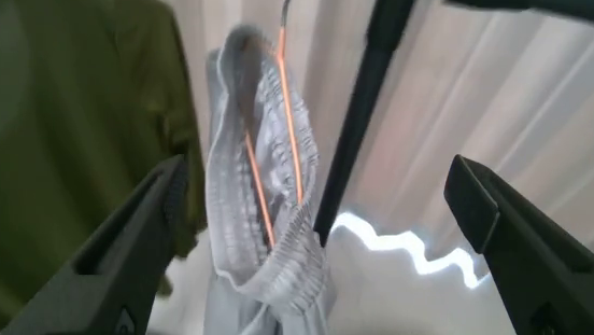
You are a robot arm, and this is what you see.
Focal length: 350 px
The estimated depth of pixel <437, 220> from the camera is 1.258 meters.
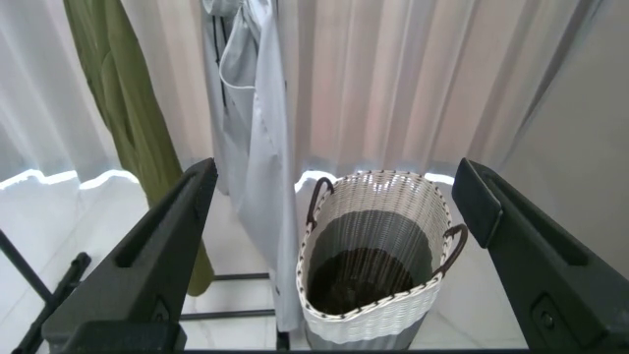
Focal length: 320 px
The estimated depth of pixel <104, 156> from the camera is 1.527 meters.
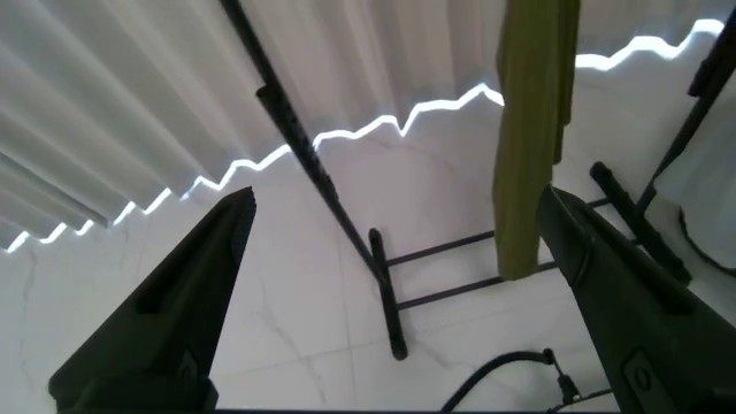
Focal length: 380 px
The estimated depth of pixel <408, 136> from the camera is 1.440 meters.
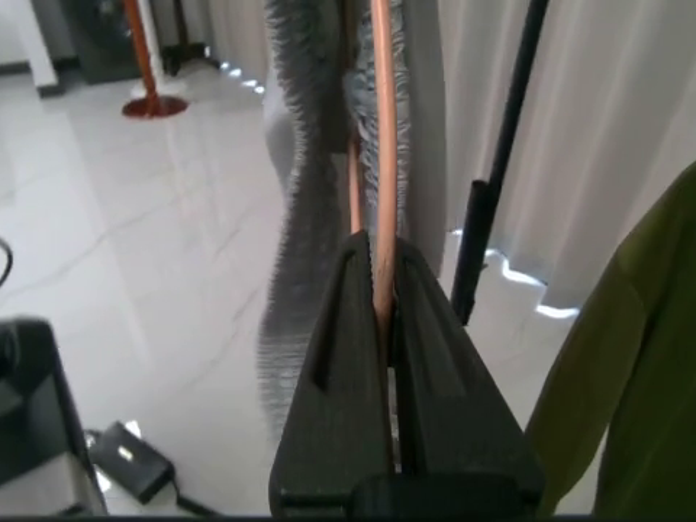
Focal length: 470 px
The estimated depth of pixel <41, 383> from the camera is 0.468 meters.
